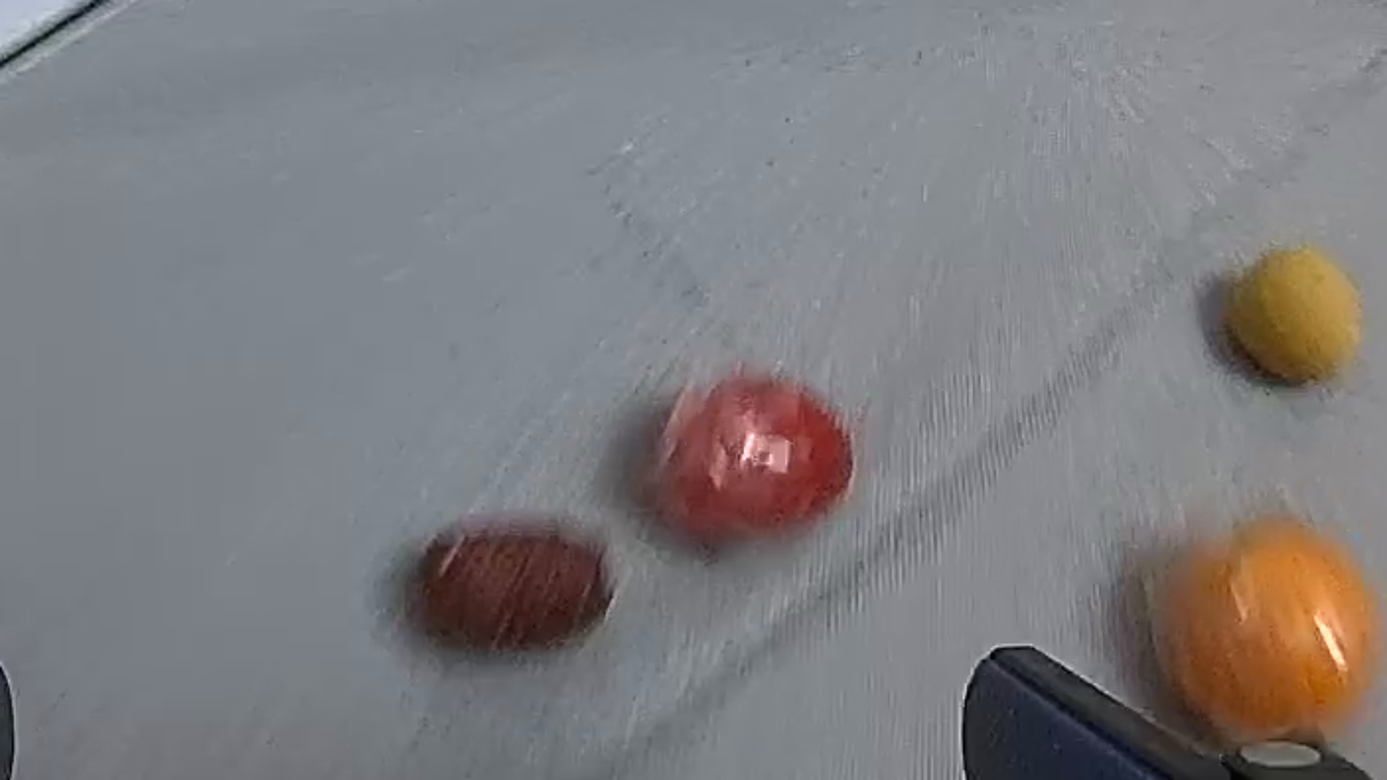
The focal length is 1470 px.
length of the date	3 cm
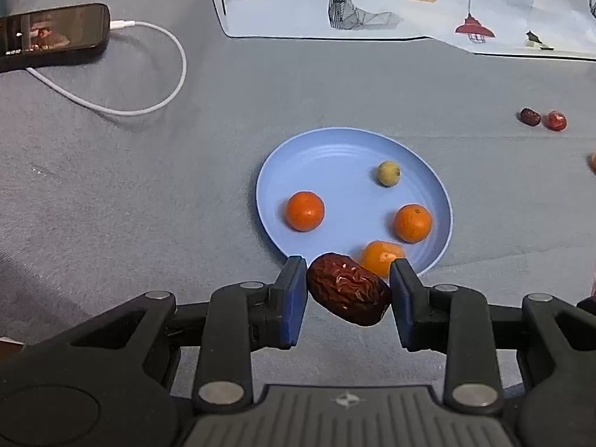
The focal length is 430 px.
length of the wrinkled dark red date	3 cm
